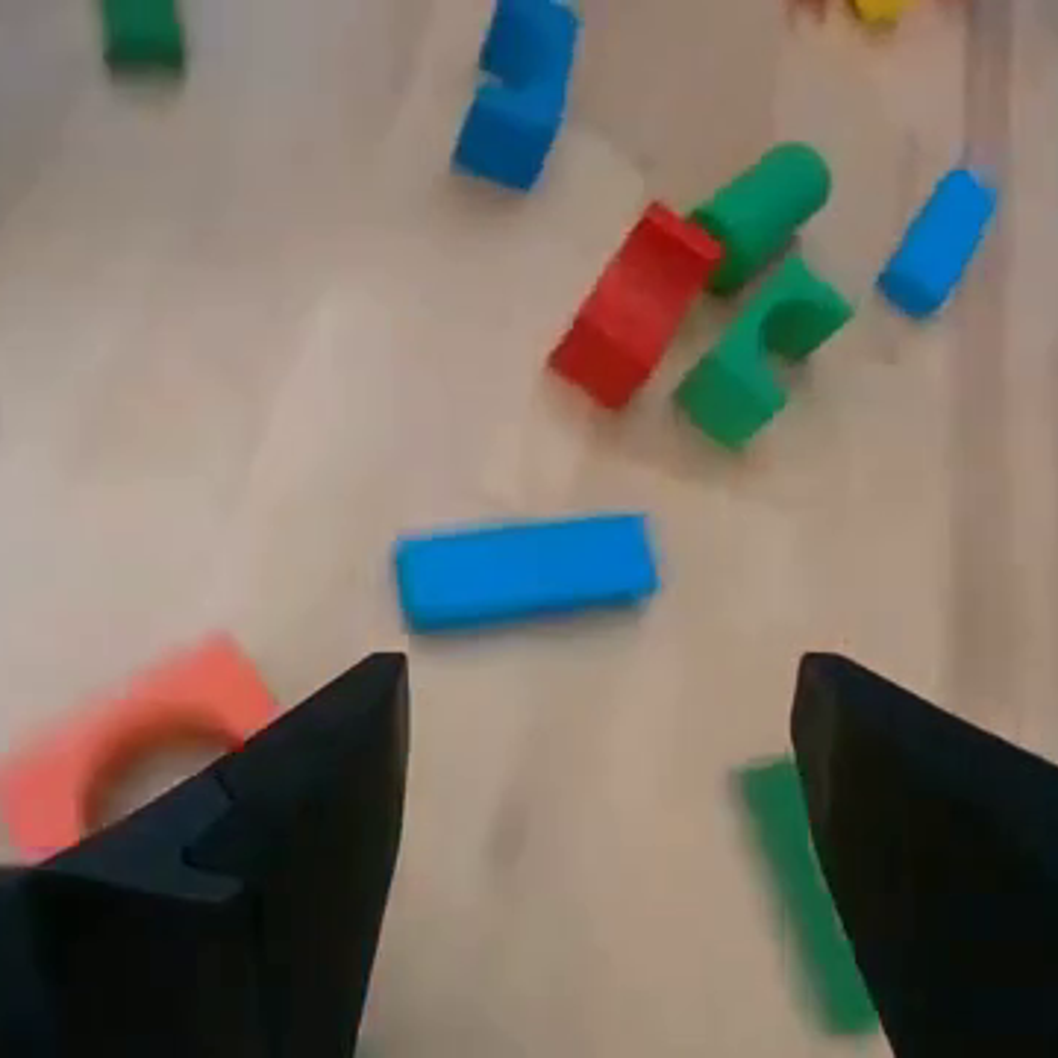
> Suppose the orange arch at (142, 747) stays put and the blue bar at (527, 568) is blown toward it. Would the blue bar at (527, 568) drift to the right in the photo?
no
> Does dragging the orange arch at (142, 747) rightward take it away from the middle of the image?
no
